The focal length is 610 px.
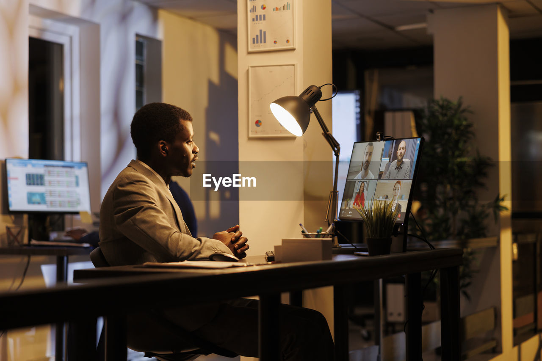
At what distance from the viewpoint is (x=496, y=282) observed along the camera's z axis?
211 inches

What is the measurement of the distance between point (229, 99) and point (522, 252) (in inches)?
130

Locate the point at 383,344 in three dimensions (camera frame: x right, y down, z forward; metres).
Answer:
(0.75, 1.10, 4.11)

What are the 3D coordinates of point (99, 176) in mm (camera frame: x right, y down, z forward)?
(-1408, -31, 5031)

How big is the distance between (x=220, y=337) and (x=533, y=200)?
18.5ft

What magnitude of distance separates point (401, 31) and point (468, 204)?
2.25 metres

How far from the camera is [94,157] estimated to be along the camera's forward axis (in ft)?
16.5

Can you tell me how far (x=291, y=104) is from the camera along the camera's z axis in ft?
8.52

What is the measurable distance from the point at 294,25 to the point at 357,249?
1.38m

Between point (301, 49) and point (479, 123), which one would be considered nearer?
point (301, 49)

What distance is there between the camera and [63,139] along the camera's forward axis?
16.4 feet

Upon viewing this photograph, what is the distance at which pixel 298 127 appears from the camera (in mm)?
2631

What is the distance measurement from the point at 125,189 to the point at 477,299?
14.1 feet

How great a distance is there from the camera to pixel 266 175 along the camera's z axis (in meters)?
3.29

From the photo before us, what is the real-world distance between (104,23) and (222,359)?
2.86 meters

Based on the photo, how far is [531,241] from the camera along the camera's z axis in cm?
575

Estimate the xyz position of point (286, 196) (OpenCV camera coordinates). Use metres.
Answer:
(0.08, 0.08, 3.27)

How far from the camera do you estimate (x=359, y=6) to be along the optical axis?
5.63 meters

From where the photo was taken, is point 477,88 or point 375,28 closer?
point 477,88

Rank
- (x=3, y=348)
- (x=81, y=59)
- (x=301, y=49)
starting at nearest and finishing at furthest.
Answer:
(x=301, y=49) < (x=3, y=348) < (x=81, y=59)

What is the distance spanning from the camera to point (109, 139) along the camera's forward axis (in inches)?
201

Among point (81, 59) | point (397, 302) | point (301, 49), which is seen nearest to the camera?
point (301, 49)

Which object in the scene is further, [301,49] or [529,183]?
[529,183]
